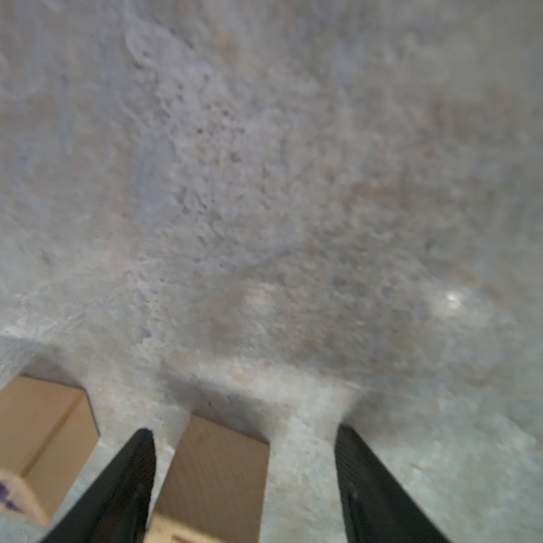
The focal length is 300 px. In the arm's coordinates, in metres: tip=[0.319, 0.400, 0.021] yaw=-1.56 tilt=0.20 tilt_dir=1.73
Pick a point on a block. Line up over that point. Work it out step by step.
Block: at (17, 455)
Going straight down, the gripper lands at: (252, 445)
Offset right in the picture ≈ -0.068 m
Offset up in the picture ≈ 0.001 m
Picture right, in the arm's axes = (cos(yaw), sin(yaw)) = (cos(-1.56), sin(-1.56)) = (0.011, -1.000)
Picture up, in the arm's axes = (-sin(yaw), cos(yaw)) = (1.000, 0.011)
Move = offset right × picture right + offset up × picture up = -0.068 × (0.011, -1.000) + 0.001 × (1.000, 0.011) = (0.000, 0.068) m
Target = tip + move = (0.319, 0.400) + (0.000, 0.068) = (0.319, 0.468) m
Length of the move = √(0.000² + 0.068²) = 0.068 m
Lined up before moving (within 0.02 m)? 0.068 ≥ 0.02, so no
